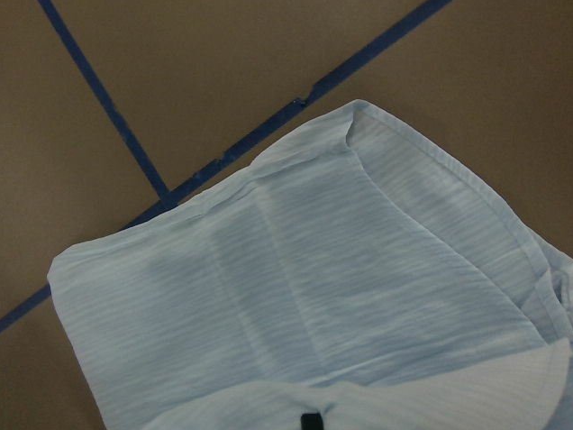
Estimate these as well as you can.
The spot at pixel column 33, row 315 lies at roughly 35.2cm from the camera.
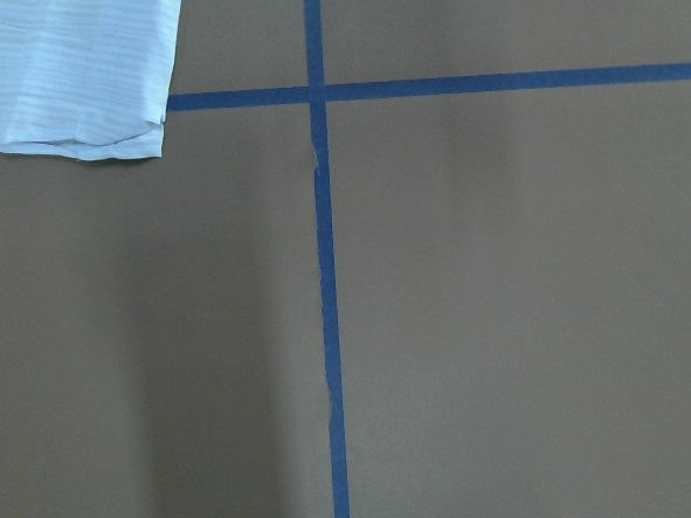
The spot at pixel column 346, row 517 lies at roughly 34.5cm from the camera.
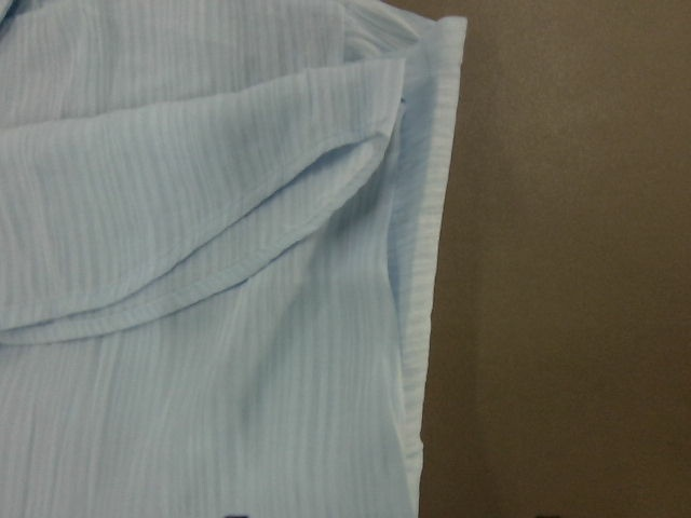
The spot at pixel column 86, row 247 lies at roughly 22.2cm from the camera.
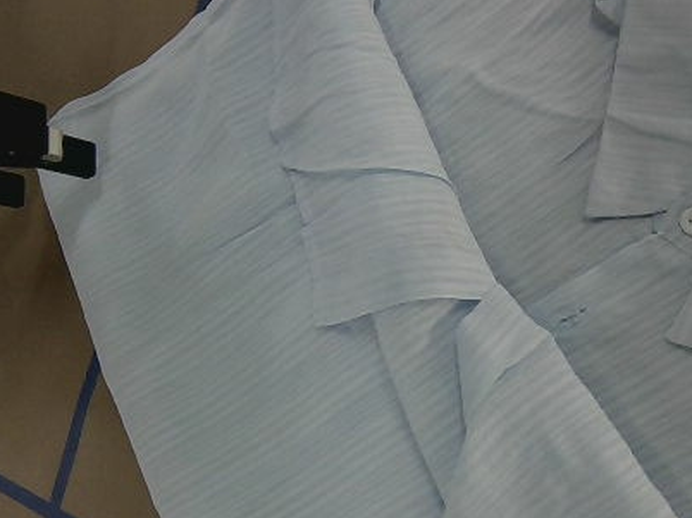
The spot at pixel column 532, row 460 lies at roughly 34.2cm from the camera.
